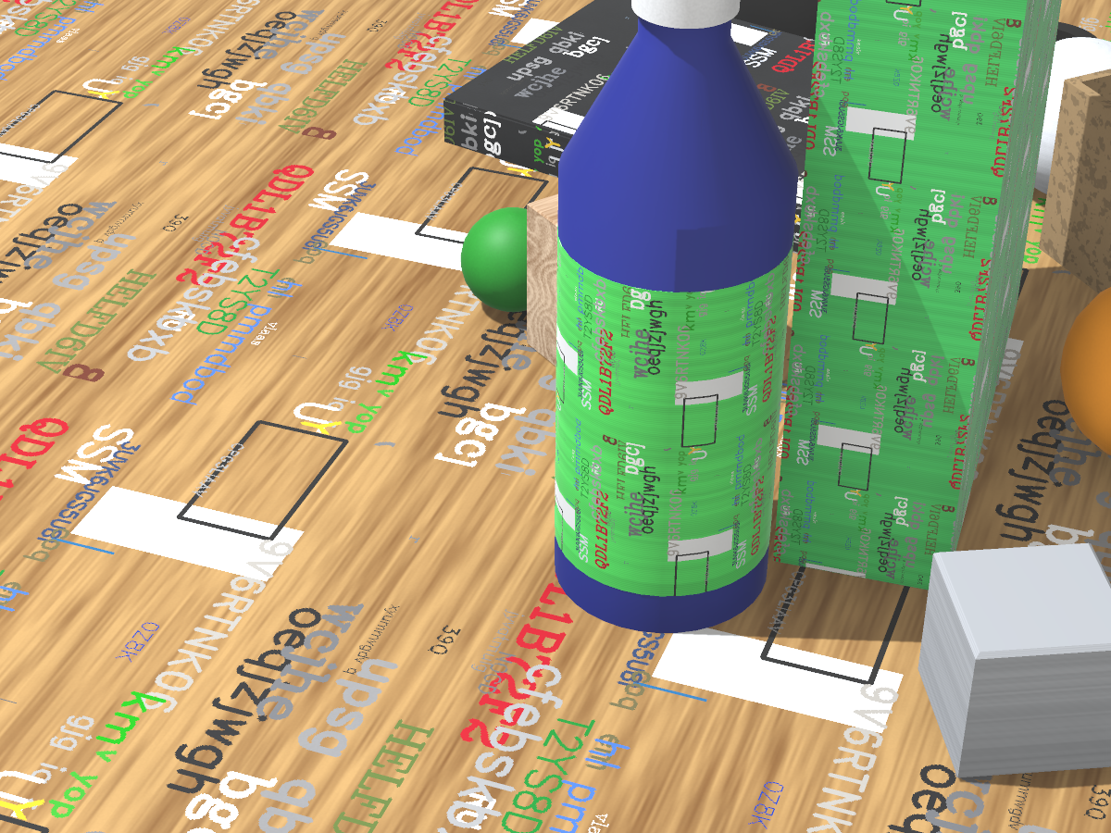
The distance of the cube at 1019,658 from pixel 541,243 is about 10 inches.
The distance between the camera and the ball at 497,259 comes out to 33 inches.
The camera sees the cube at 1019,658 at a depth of 25 inches.
